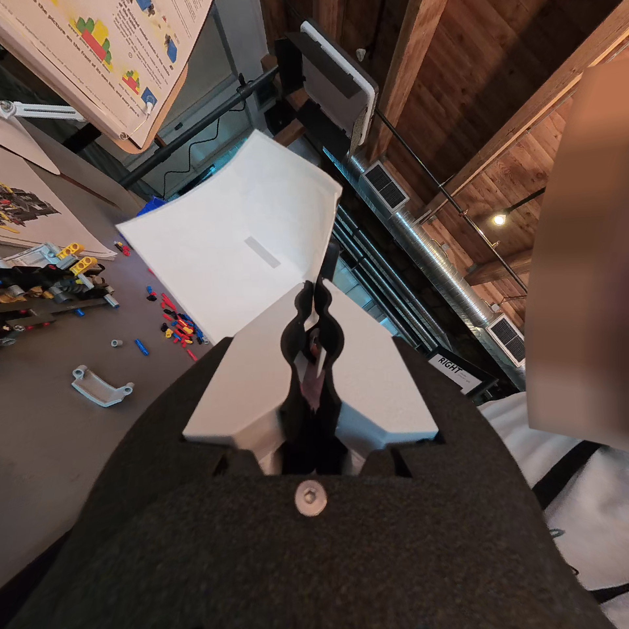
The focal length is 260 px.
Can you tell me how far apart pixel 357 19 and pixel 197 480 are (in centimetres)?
459.0

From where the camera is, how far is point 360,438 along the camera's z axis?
0.068 m

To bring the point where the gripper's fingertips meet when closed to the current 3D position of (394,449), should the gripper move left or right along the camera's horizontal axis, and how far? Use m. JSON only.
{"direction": "right", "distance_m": 0.019}

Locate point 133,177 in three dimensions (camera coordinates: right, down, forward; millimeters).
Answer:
(-539, -408, 787)

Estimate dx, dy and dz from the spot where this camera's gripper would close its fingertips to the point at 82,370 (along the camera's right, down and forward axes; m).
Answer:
(-0.202, 0.063, 0.077)

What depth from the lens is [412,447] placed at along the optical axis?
0.063 m

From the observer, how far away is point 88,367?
25.0cm

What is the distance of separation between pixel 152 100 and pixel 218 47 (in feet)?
16.692

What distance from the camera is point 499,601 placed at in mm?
39

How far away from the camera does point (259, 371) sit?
82mm

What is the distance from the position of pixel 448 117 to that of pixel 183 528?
395.3cm

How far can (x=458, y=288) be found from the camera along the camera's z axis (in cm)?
365.7

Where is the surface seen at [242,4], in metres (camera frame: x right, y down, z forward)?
(-1.004, -4.304, 3.667)

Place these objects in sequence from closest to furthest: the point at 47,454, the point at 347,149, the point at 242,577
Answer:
the point at 242,577, the point at 47,454, the point at 347,149

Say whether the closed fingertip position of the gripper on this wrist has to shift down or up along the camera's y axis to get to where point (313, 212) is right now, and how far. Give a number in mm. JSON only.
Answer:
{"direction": "up", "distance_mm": 44}

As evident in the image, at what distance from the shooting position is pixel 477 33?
222.4cm

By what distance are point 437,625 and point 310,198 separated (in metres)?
0.159

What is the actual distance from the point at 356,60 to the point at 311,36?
3.832m

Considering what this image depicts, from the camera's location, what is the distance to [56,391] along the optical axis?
0.686 ft

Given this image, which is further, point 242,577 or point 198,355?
point 198,355

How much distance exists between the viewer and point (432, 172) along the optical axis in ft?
12.046

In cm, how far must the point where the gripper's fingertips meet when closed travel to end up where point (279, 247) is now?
3.5

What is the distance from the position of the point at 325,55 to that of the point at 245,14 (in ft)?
16.039

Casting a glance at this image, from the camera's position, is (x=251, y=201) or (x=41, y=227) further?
(x=41, y=227)

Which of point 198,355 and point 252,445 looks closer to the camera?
point 252,445

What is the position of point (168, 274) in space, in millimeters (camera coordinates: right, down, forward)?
(-84, -23, 151)

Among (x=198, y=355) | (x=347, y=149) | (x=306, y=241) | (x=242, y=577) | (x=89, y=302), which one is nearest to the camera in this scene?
(x=242, y=577)
